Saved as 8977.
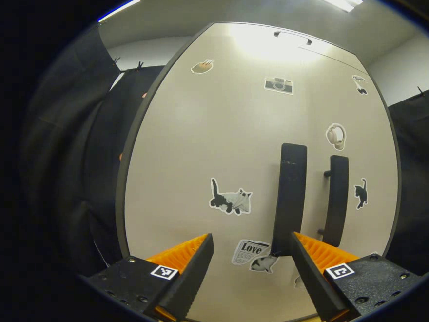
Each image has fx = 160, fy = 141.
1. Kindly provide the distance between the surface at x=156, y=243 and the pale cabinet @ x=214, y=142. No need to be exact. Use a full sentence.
The distance from the surface at x=156, y=243 to the pale cabinet @ x=214, y=142 is 0.20 m.
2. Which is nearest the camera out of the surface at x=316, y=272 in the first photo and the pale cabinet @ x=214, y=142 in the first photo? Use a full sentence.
Of the surface at x=316, y=272 in the first photo and the pale cabinet @ x=214, y=142 in the first photo, nearest the camera position is the surface at x=316, y=272 in the first photo.
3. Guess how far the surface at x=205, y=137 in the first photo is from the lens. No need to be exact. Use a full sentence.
The surface at x=205, y=137 in the first photo lies at roughly 0.23 m from the camera.
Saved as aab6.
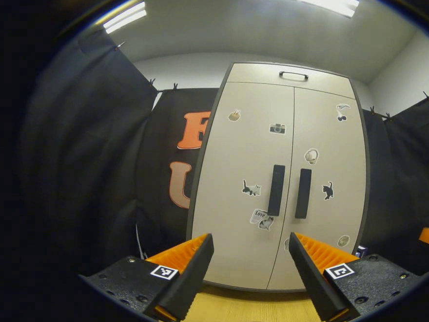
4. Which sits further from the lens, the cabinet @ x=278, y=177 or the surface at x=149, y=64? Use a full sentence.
Of the surface at x=149, y=64 and the cabinet @ x=278, y=177, the one with the larger depth is the surface at x=149, y=64.
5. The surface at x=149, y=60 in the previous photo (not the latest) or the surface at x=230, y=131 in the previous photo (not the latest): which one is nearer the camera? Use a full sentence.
Between the surface at x=149, y=60 in the previous photo (not the latest) and the surface at x=230, y=131 in the previous photo (not the latest), the one more in the foreground is the surface at x=230, y=131 in the previous photo (not the latest).
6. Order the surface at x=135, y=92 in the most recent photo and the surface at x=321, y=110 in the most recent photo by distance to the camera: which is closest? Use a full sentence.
In the depth comparison of the surface at x=135, y=92 in the most recent photo and the surface at x=321, y=110 in the most recent photo, the closer one is the surface at x=321, y=110 in the most recent photo.
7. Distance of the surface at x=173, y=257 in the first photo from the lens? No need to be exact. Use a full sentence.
The camera sees the surface at x=173, y=257 in the first photo at a depth of 0.10 m.
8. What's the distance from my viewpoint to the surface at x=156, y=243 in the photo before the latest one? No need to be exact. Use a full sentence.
From the lens, the surface at x=156, y=243 in the photo before the latest one is about 0.19 m away.
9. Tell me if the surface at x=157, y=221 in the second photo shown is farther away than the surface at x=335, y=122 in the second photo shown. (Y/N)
Y
